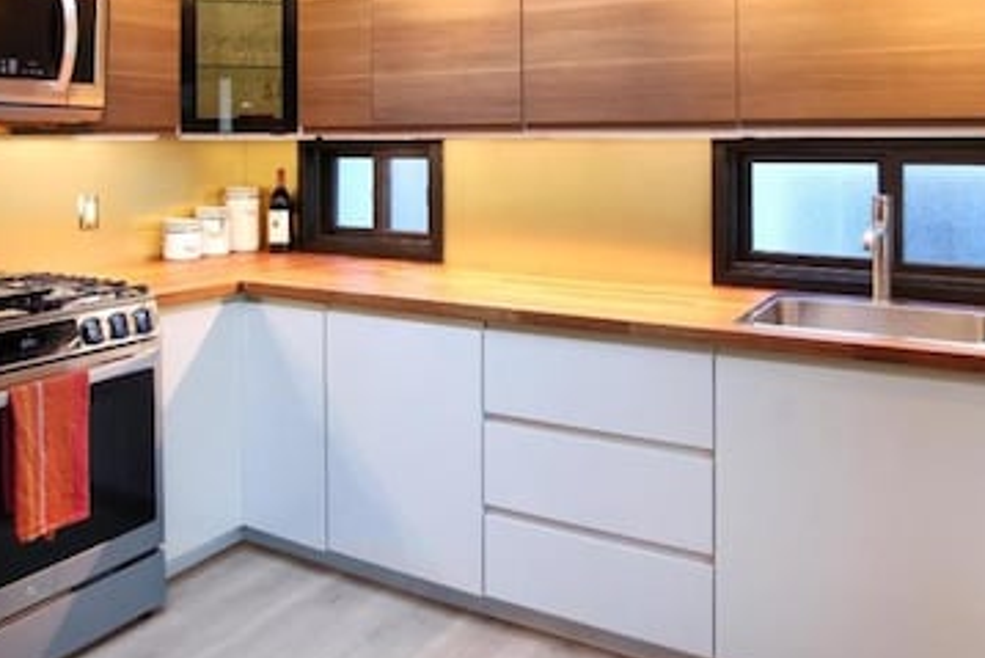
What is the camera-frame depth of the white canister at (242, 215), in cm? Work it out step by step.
Opposite edges: (241, 186), (243, 252)
True size across the view: about 25.0 cm
Size in pixels = sqrt((243 - 241)^2 + (252 - 186)^2) = 66 px
Focal length: about 930 px
Depth = focal length * true size / size in pixels = 930 * 25.0 / 66 = 352.3 cm
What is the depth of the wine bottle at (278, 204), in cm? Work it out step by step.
Opposite edges: (280, 167), (280, 251)
True size across the view: about 32.1 cm
Size in pixels = 251 - 167 = 84 px
Depth = focal length * true size / size in pixels = 930 * 32.1 / 84 = 355.4 cm
